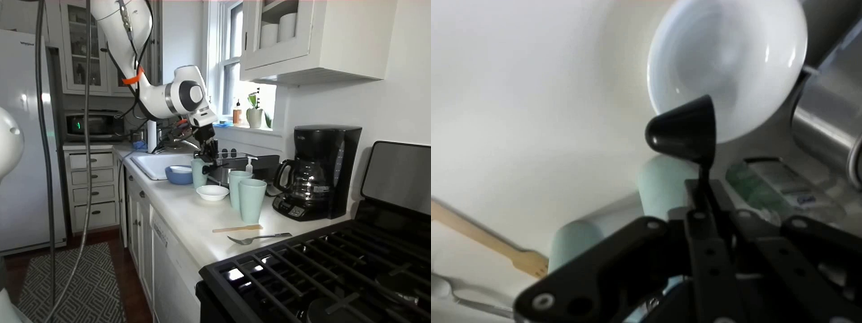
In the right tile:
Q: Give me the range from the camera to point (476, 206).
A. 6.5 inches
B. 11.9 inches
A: B. 11.9 inches
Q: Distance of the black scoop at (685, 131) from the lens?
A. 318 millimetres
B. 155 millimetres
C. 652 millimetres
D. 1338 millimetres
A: B. 155 millimetres
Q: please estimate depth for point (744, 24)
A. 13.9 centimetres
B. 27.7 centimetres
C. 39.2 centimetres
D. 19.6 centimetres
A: B. 27.7 centimetres
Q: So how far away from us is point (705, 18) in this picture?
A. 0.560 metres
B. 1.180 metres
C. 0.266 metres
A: C. 0.266 metres
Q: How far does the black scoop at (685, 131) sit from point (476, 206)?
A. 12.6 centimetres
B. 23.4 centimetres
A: B. 23.4 centimetres
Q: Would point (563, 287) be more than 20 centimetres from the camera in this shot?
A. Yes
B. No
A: B. No
